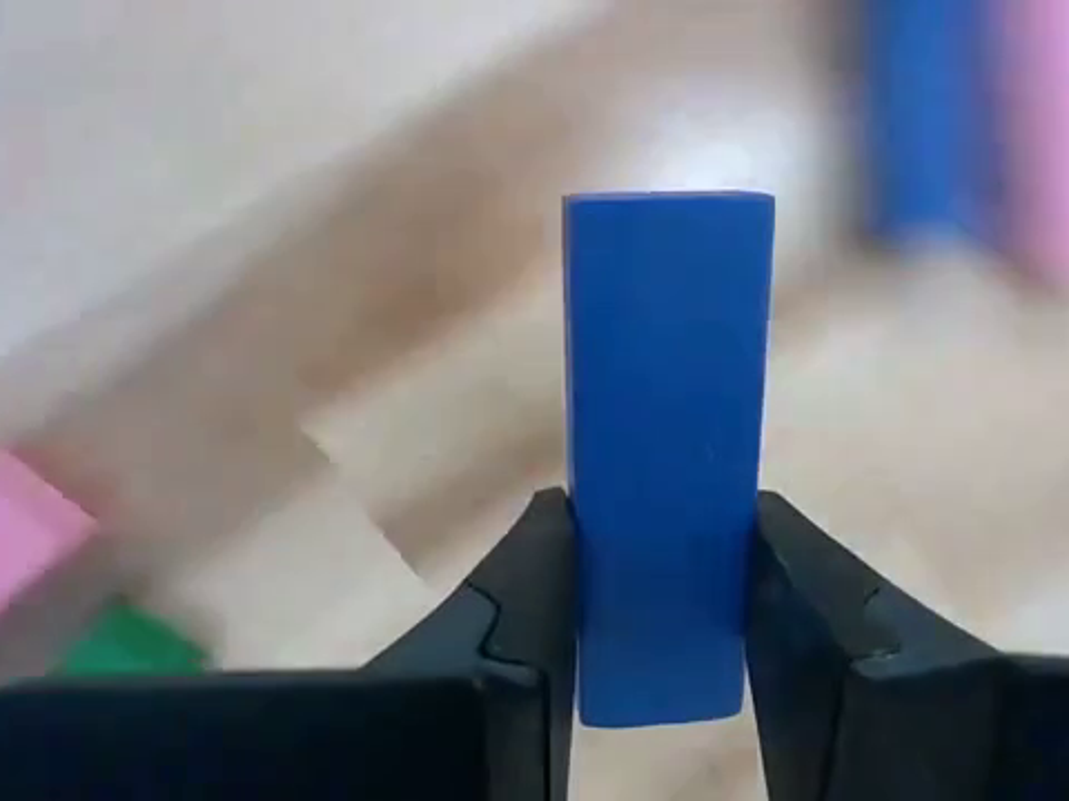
Question: A gripper sweeps horizontally across the image from the left edge to the right edge. Which does it pass first, the blue block at (664, 252) or the green block at (130, 644)?
Answer: the green block

Question: Counting pixel columns from the left edge, does the green block at (130, 644) come before the middle column?
Answer: yes

Question: If the green block at (130, 644) were put where the blue block at (664, 252) is and the blue block at (664, 252) where the green block at (130, 644) is, would the blue block at (664, 252) be moving away from the camera?
Answer: yes

Question: Assuming the blue block at (664, 252) and the green block at (130, 644) were identical in real size, which would cover fewer pixels, the green block at (130, 644) or the blue block at (664, 252)?
Answer: the green block

